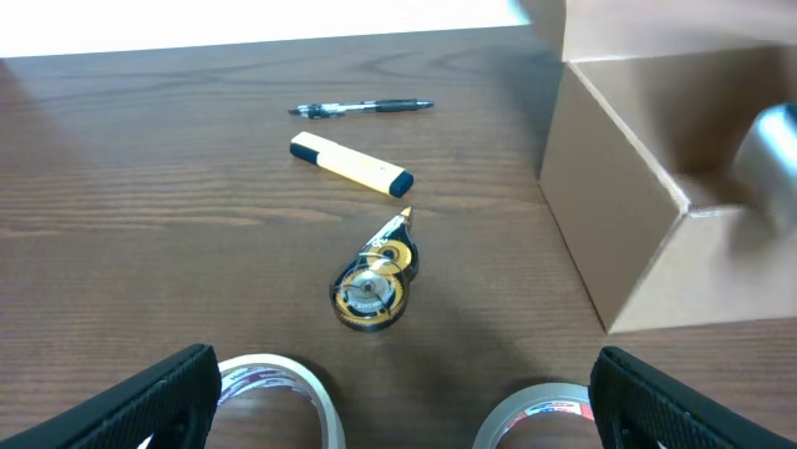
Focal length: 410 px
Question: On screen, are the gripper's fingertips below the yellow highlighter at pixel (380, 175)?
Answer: Yes.

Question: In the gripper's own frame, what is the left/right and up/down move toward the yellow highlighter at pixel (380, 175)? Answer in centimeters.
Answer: Left 1.7 cm; down 3.3 cm.

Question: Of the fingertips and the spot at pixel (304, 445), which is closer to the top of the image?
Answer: The fingertips.

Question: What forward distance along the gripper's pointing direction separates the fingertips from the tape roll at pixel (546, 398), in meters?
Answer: About 0.072 m.

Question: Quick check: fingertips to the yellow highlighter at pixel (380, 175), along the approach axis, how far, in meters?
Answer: About 0.231 m.

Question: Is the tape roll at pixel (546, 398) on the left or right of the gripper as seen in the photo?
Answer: Right.

